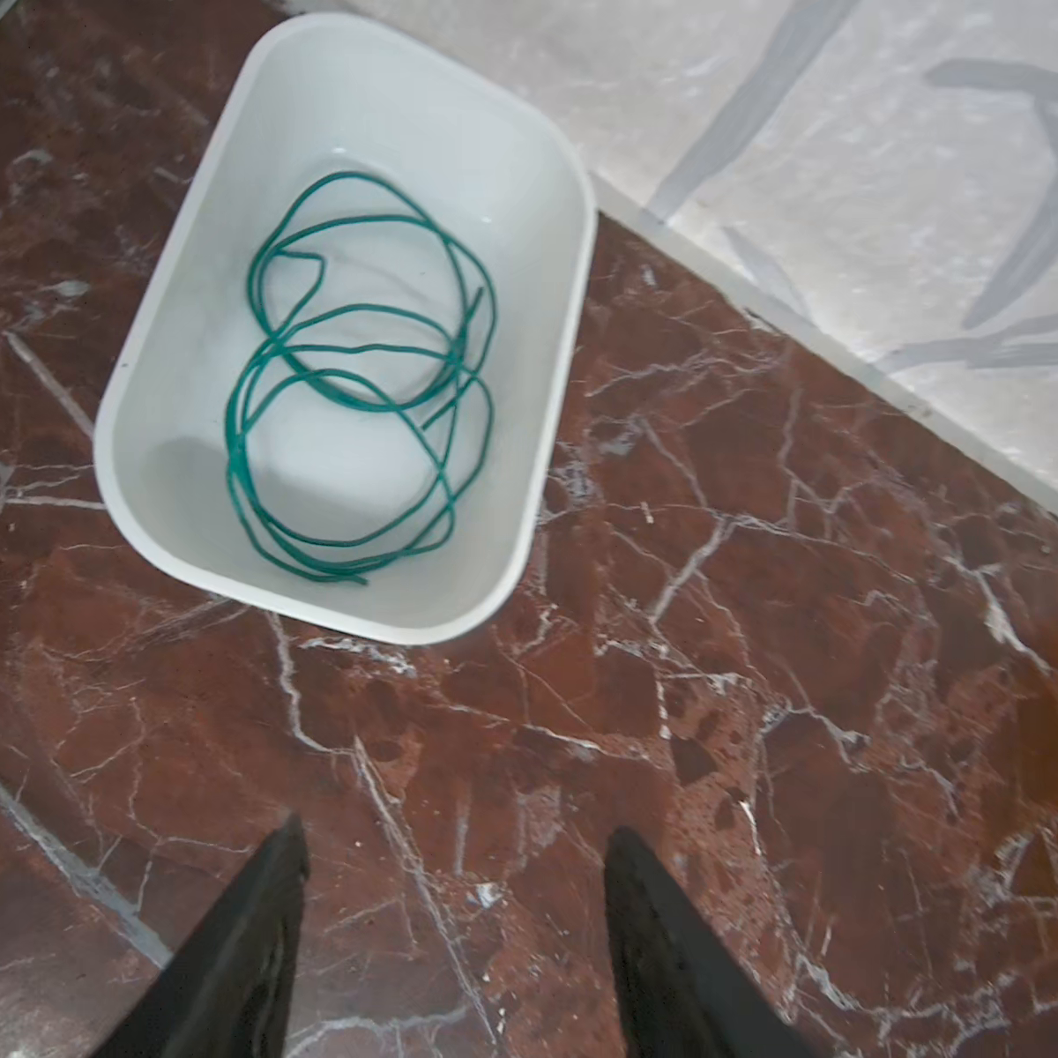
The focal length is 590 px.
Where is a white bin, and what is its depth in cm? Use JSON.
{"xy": [347, 97], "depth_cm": 28.2}
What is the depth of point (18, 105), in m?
0.278
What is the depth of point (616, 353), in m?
0.355
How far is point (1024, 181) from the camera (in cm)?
31.1
